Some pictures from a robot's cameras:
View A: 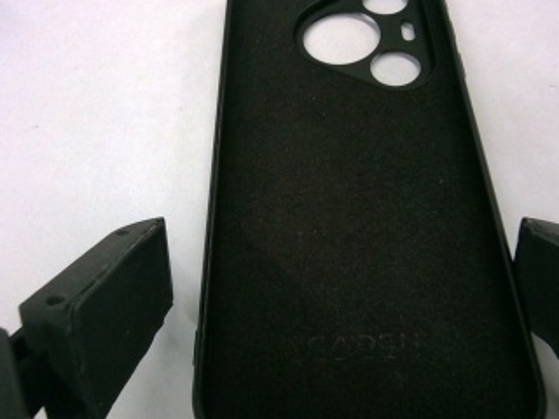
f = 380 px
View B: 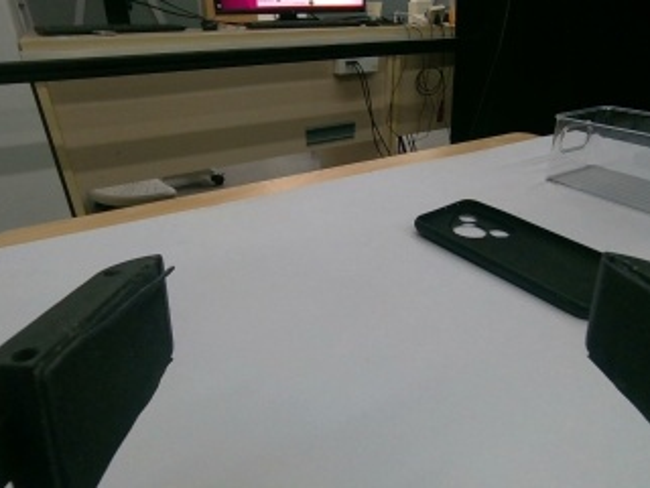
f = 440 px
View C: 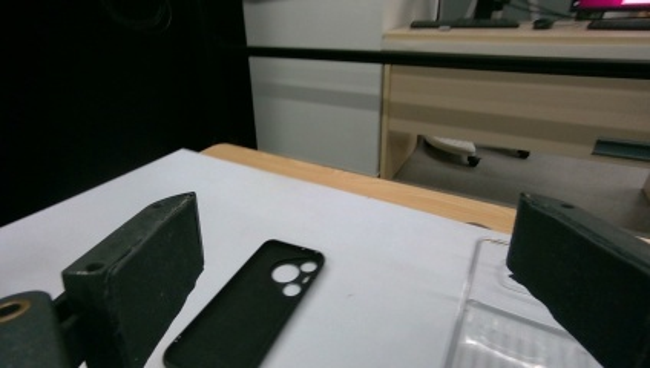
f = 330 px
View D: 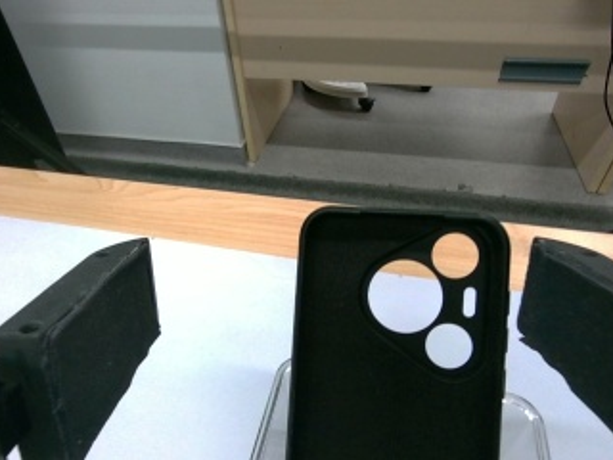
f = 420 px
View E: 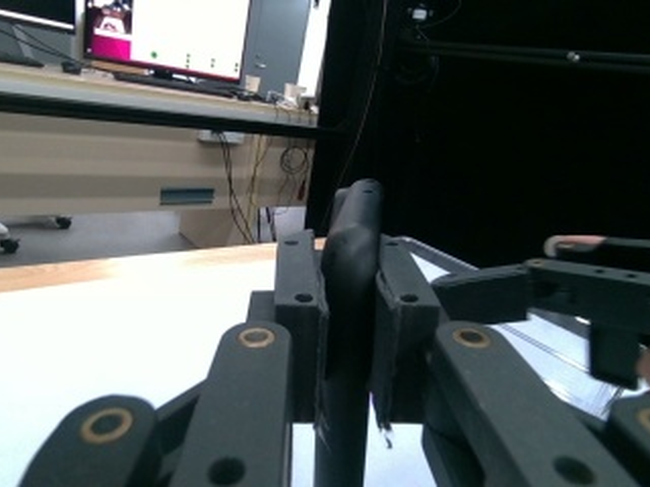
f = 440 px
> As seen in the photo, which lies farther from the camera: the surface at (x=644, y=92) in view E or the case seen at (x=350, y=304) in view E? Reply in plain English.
Between the surface at (x=644, y=92) in view E and the case seen at (x=350, y=304) in view E, the greater distance from the camera belongs to the surface at (x=644, y=92) in view E.
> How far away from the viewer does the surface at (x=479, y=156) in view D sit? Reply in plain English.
The z-distance from the camera to the surface at (x=479, y=156) in view D is 1.552 m.
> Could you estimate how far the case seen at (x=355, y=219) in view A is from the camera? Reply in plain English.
The case seen at (x=355, y=219) in view A appears at a camera distance of 0.097 m.
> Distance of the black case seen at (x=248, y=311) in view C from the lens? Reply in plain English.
The depth at the black case seen at (x=248, y=311) in view C is 0.311 m.
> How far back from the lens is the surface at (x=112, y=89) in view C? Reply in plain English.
The camera is separated from the surface at (x=112, y=89) in view C by 1.278 m.
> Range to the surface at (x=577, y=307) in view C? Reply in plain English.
Along the camera's viewing axis, the surface at (x=577, y=307) in view C is 0.073 m out.
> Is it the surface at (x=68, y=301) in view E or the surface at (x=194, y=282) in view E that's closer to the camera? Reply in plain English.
Of the surface at (x=68, y=301) in view E and the surface at (x=194, y=282) in view E, the lower depth value goes to the surface at (x=68, y=301) in view E.
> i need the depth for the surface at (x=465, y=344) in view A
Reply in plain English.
Measured from the camera, the surface at (x=465, y=344) in view A is 0.082 m away.
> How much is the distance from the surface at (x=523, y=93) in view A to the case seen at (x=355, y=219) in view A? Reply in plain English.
The surface at (x=523, y=93) in view A and the case seen at (x=355, y=219) in view A are 0.079 m apart.
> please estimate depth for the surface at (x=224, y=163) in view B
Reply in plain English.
The depth at the surface at (x=224, y=163) in view B is 1.536 m.
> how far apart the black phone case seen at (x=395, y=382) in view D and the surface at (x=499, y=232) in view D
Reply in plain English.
The black phone case seen at (x=395, y=382) in view D and the surface at (x=499, y=232) in view D sit about 0.068 m from each other.
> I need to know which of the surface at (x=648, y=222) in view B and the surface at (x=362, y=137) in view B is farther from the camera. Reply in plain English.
Of the surface at (x=648, y=222) in view B and the surface at (x=362, y=137) in view B, the more remote from the camera is the surface at (x=362, y=137) in view B.
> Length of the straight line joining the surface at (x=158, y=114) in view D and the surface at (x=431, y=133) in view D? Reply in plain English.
The real-world distance between the surface at (x=158, y=114) in view D and the surface at (x=431, y=133) in view D is approximately 1.070 m.
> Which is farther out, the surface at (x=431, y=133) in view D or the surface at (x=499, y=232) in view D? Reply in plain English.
Comparing how far the surface at (x=431, y=133) in view D and the surface at (x=499, y=232) in view D are from the camera, the farther is the surface at (x=431, y=133) in view D.
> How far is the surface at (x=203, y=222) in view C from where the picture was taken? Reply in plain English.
The distance between the camera and the surface at (x=203, y=222) in view C comes out to 0.445 m.
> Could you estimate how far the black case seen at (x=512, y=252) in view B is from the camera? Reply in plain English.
In camera coordinates, the black case seen at (x=512, y=252) in view B has a depth of 0.351 m.
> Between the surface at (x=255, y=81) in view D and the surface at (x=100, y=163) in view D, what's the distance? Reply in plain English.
Measured point to point, the surface at (x=255, y=81) in view D and the surface at (x=100, y=163) in view D are 0.704 m apart.
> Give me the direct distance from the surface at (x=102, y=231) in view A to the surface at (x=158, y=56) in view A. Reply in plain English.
The Euclidean distance from the surface at (x=102, y=231) in view A to the surface at (x=158, y=56) in view A measures 0.075 m.
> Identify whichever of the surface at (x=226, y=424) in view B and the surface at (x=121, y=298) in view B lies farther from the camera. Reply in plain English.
Between the surface at (x=121, y=298) in view B and the surface at (x=226, y=424) in view B, the one that lies farther from the camera is the surface at (x=226, y=424) in view B.
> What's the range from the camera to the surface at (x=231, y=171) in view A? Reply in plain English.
The camera sees the surface at (x=231, y=171) in view A at a depth of 0.123 m.
